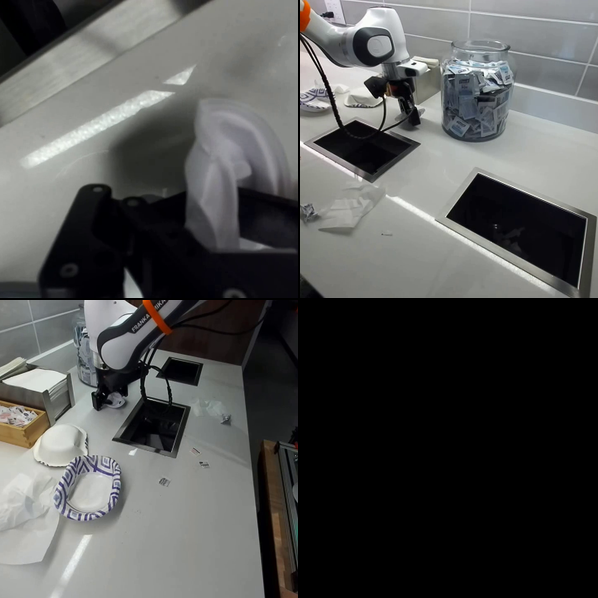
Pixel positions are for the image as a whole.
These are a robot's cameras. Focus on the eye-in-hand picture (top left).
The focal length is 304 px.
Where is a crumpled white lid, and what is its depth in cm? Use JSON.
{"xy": [219, 156], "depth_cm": 13.9}
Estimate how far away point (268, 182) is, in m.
0.141
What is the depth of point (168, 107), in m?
0.132
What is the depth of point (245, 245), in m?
0.140
